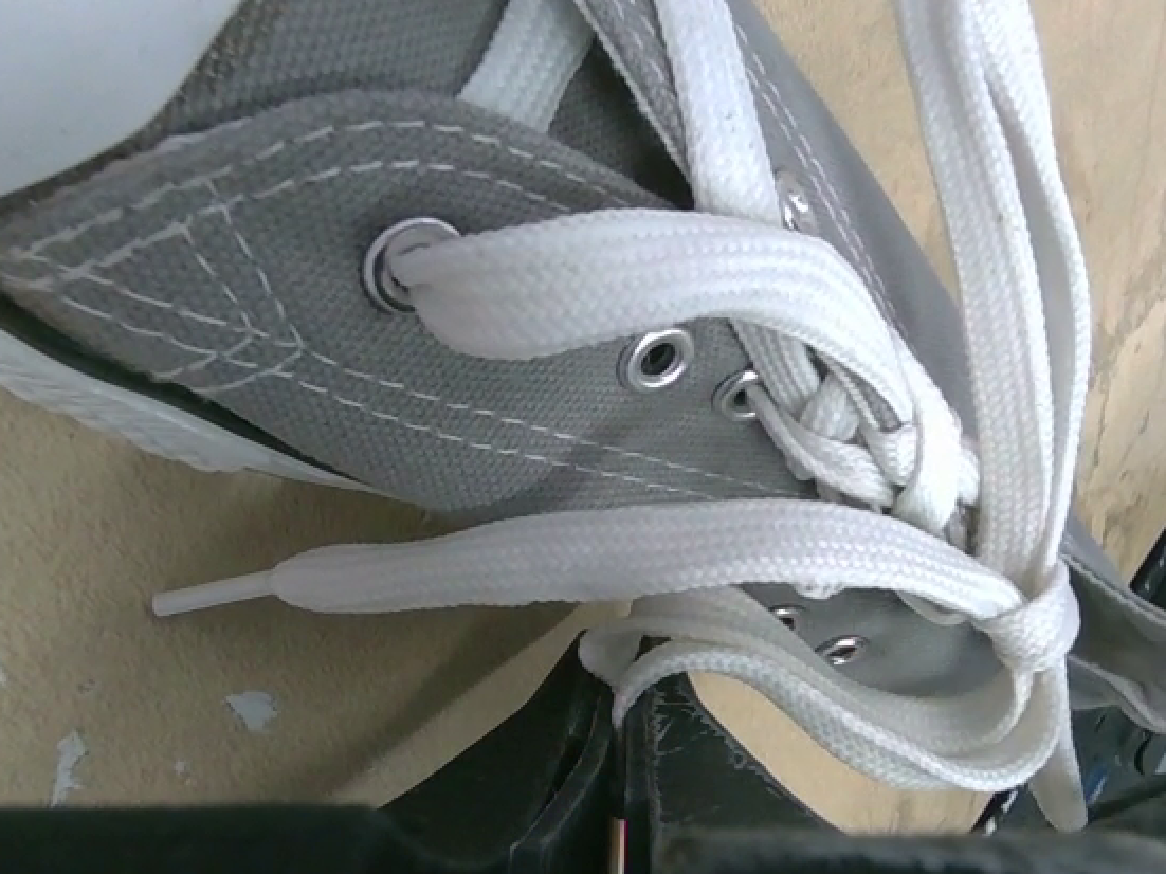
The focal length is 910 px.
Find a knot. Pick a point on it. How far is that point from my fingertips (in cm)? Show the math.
Where the fingertips would meet: pixel (628, 650), depth ≈ 14.8 cm
Knot: pixel (1033, 633), depth ≈ 10.5 cm
Forward = object depth - fingertip depth = 10.5 - 14.8 = -4.3 cm
Right of the fingertips ≈ 4.9 cm
Down from the fingertips ≈ -0.9 cm
Distance = sqrt(forward^2 + right^2 + down^2) = sqrt((-4.3)^2 + 4.9^2 + (-0.9)^2) = 6.6 cm
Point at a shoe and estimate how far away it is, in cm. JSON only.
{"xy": [447, 244], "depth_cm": 7.2}
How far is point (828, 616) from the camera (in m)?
0.14
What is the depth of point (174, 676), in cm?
11.5
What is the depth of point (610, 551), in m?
0.09
